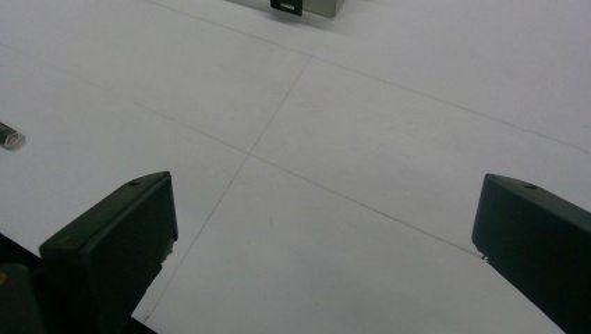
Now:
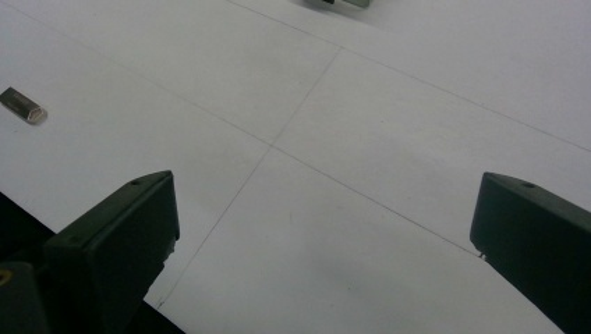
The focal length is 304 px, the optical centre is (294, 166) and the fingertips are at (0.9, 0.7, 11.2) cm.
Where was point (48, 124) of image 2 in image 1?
[25, 148]
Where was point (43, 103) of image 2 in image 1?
[20, 128]
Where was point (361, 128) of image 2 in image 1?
[336, 132]
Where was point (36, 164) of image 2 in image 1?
[15, 189]
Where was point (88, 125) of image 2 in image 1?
[67, 147]
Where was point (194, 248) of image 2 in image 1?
[178, 258]
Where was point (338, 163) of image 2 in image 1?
[315, 166]
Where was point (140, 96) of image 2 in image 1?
[118, 115]
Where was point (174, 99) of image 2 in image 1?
[152, 116]
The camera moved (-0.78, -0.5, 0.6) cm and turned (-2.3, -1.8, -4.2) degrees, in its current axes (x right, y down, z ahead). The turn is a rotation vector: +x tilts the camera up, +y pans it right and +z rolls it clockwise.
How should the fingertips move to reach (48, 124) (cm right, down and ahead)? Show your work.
Same point in image 1: (25, 148)
Lens distortion: small
With the camera's turn undone = (25, 148) rotated by (2.3, 1.8, 4.2) degrees = (43, 117)
Shift in y = 117 - 124 = -7 px, too small to triangulate
Depth by eye ≈ 20.2 cm
Right of the camera ≈ -16.6 cm
Down from the camera ≈ -2.8 cm
Offset = (right, down, depth) - fingertips = (-16.6, -2.8, 20.2) - (0.9, 0.7, 11.2) = (-17.5, -3.5, 9.0) cm
Would the fingertips close on that exact spot? no
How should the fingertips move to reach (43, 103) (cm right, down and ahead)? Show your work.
Same point in image 1: (20, 128)
Lens distortion: small
With the camera's turn undone = (20, 128) rotated by (2.3, 1.8, 4.2) degrees = (39, 97)
Shift in y = 97 - 103 = -6 px, too small to triangulate
Depth by eye ≈ 20.8 cm
Right of the camera ≈ -17.4 cm
Down from the camera ≈ -4.4 cm
Offset = (right, down, depth) - fingertips = (-17.4, -4.4, 20.8) - (0.9, 0.7, 11.2) = (-18.3, -5.1, 9.6) cm
Would the fingertips close on that exact spot? no
